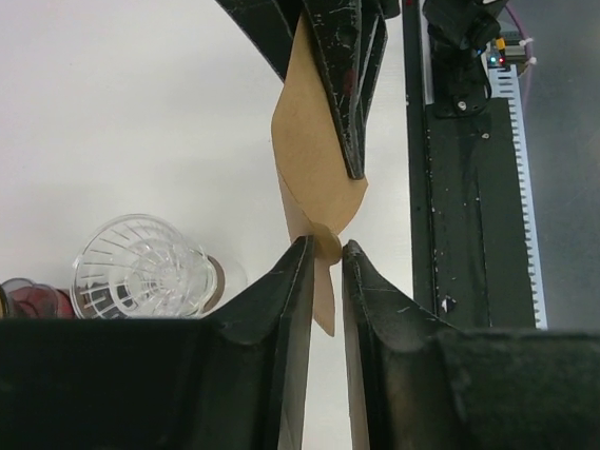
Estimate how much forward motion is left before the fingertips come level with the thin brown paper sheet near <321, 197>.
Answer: approx. 2.9 centimeters
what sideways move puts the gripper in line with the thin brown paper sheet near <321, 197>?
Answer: left 0.2 centimeters
